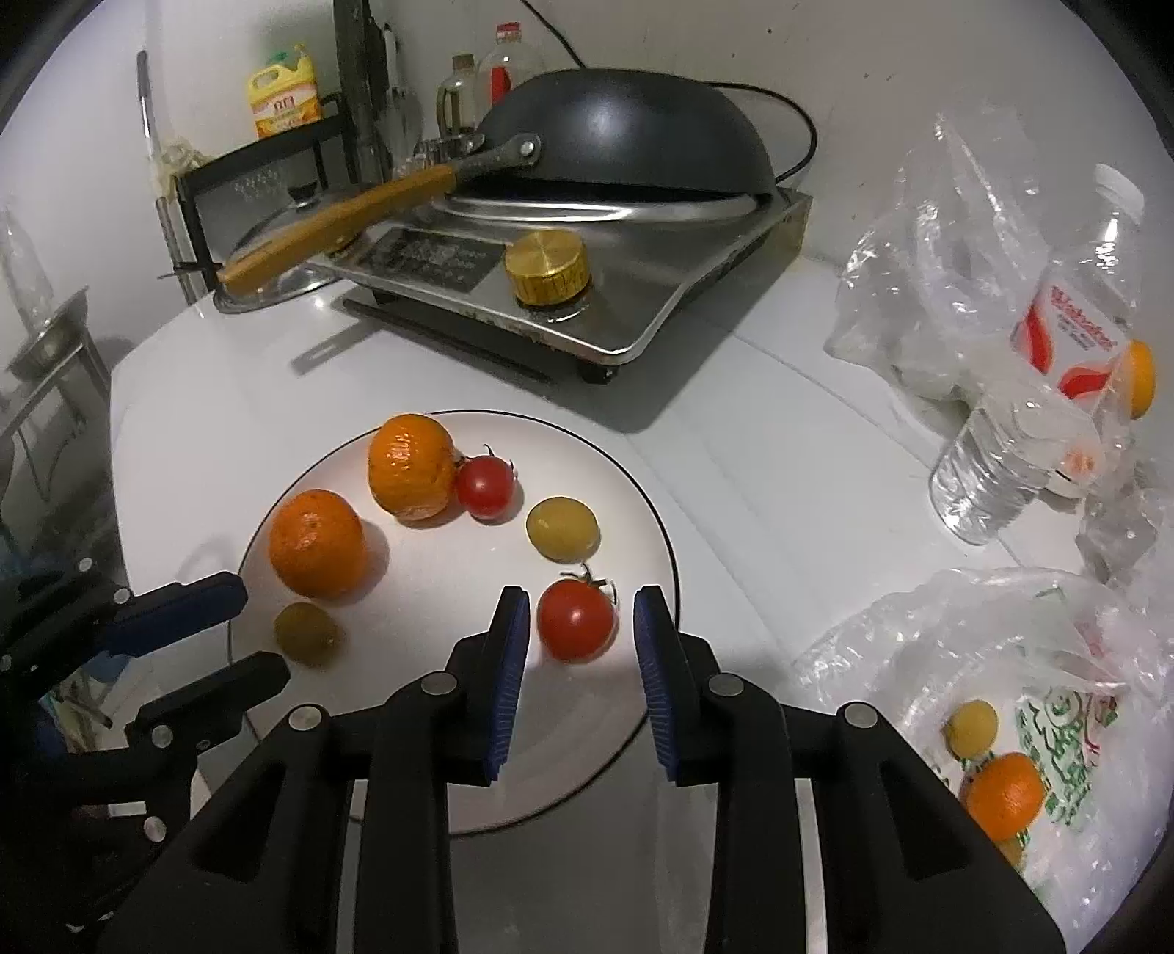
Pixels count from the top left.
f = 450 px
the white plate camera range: 177 millimetres.
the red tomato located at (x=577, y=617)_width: 26 millimetres.
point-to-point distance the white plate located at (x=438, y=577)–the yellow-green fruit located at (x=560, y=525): 57 millimetres.
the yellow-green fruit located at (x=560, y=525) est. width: 28 millimetres.
